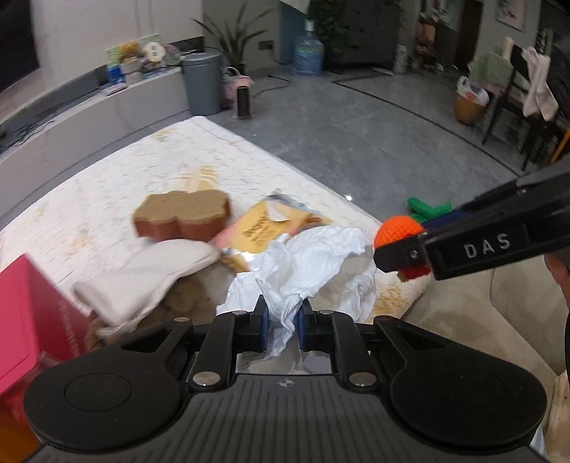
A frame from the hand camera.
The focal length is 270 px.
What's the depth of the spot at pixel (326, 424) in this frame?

About 4.8 cm.

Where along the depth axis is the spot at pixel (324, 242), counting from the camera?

About 16.0 cm.

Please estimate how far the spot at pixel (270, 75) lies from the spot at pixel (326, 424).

About 265.0 cm.

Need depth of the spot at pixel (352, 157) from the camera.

About 118.4 cm.

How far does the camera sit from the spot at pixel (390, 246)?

About 16.1 cm.

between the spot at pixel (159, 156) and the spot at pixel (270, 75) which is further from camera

The spot at pixel (270, 75).

